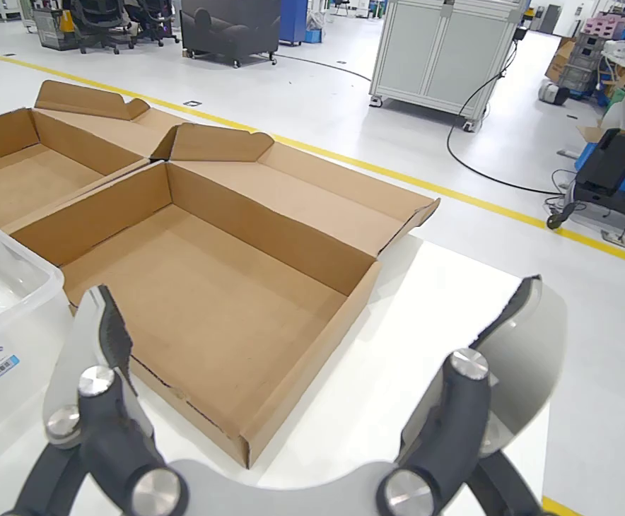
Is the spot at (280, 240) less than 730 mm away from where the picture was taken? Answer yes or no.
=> yes
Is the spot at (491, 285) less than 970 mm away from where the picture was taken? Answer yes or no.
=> yes
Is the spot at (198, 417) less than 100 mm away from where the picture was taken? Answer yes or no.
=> no
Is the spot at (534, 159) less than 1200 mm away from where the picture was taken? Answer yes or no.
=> no
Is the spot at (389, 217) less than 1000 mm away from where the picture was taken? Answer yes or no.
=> yes
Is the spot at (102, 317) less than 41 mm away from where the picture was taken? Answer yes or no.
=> no
